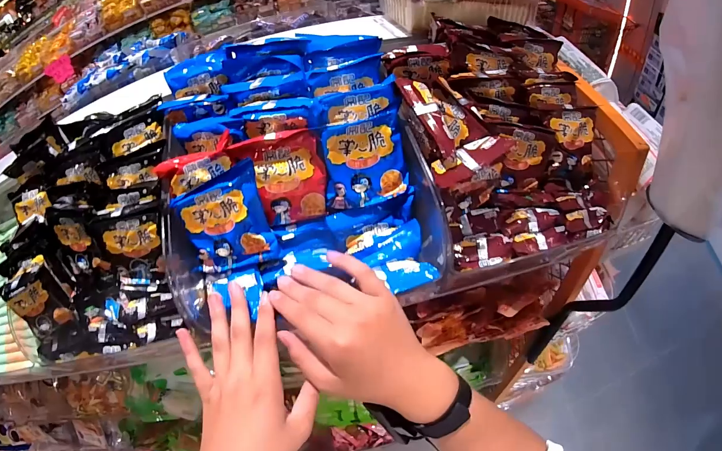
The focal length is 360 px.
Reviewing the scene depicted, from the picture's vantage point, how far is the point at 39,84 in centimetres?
171.5

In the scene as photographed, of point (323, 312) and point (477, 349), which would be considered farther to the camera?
point (477, 349)

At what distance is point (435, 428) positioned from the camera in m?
0.283

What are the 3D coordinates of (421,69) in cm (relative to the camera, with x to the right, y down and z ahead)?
(6.9, -17.3, 37.0)

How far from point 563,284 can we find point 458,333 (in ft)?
0.711

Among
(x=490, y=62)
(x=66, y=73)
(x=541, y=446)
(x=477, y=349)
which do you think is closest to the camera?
(x=541, y=446)

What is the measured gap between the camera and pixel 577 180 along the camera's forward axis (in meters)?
0.397

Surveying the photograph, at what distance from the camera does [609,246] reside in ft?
1.571

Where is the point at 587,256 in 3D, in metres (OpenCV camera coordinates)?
(0.344, 0.034, 0.471)

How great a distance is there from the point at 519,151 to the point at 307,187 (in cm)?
23.0

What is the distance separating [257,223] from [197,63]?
206 millimetres

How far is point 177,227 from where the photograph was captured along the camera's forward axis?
336 mm

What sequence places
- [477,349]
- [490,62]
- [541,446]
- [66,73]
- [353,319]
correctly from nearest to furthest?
[353,319]
[541,446]
[490,62]
[477,349]
[66,73]

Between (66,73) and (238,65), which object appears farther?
(66,73)

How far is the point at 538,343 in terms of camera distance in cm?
62.0

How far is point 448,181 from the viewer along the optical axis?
1.026ft

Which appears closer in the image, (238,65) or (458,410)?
(458,410)

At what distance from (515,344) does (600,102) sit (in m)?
0.610

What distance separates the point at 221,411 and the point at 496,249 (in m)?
0.308

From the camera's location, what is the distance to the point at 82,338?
0.315 m

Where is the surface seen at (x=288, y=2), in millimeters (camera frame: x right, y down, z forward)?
(-384, -1351, 1845)

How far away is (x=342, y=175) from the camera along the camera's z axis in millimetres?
345

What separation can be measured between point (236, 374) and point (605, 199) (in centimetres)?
46.4
